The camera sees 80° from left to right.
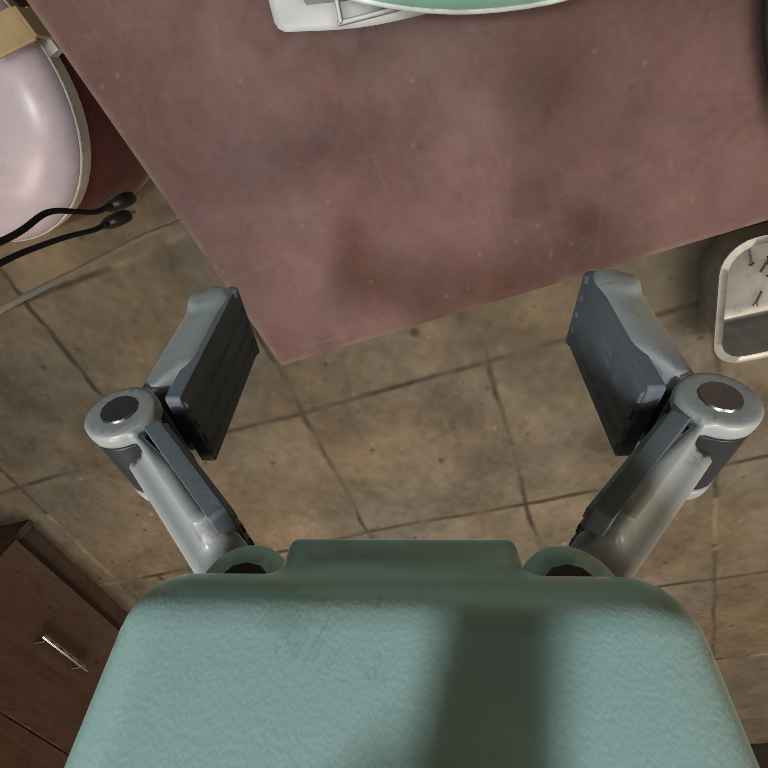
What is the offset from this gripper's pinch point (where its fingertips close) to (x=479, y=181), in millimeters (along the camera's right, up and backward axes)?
(46, 91, -117)

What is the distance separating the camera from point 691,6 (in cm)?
20.7

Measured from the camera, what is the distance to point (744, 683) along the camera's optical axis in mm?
1417

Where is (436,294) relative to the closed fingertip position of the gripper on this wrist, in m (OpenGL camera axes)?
(0.026, 0.036, -0.153)

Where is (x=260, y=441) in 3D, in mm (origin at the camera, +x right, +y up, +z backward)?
(-277, -129, -1020)

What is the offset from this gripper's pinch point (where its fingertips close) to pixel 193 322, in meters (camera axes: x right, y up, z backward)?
(-0.056, -0.005, 0.017)

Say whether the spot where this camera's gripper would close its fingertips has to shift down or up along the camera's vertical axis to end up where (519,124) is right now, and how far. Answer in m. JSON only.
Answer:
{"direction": "up", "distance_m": 0.114}

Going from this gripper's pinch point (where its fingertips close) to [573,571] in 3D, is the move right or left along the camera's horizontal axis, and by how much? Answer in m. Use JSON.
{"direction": "right", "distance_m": 0.020}

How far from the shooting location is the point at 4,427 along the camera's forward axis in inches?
41.30

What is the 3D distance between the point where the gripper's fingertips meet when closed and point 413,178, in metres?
0.151

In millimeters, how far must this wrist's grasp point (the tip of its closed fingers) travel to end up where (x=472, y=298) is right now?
164

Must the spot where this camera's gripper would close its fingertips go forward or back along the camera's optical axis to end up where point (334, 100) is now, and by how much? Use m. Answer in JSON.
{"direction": "forward", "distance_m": 0.101}

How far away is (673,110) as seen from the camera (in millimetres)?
228

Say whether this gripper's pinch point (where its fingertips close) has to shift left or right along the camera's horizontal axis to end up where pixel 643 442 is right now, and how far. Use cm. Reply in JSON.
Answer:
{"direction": "right", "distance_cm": 4.2}

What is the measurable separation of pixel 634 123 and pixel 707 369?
791mm

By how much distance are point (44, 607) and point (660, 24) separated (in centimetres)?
158.1

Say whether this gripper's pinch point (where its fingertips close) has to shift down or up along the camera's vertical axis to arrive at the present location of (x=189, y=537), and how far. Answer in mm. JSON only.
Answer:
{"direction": "down", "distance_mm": 49}

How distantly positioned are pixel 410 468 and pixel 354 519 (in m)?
0.223

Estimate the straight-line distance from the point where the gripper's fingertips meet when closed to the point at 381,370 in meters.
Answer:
0.767

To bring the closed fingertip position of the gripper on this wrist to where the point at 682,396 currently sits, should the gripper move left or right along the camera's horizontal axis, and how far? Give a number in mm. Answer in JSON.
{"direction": "right", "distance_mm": 51}
